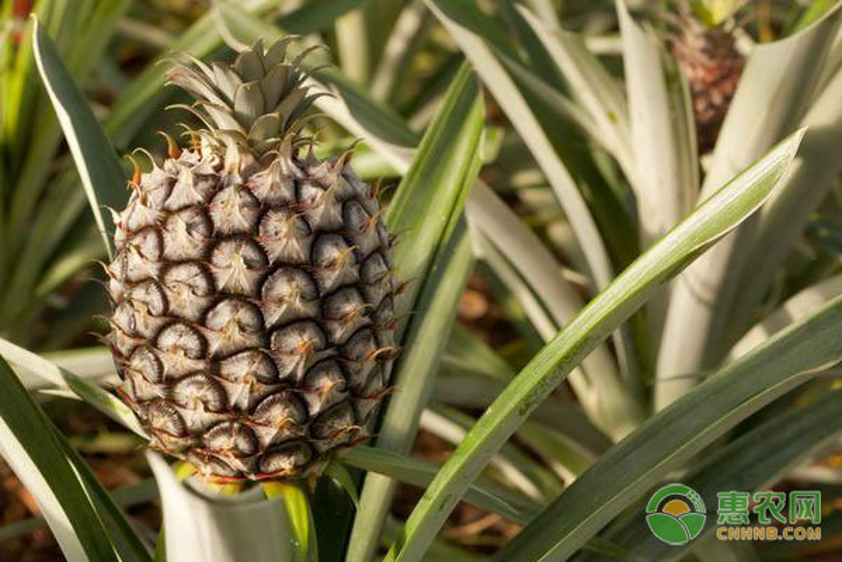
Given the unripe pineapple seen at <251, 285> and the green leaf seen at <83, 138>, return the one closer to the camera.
The unripe pineapple
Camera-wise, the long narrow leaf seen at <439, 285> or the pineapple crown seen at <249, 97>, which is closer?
The pineapple crown
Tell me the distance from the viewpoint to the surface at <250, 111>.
69.3 centimetres
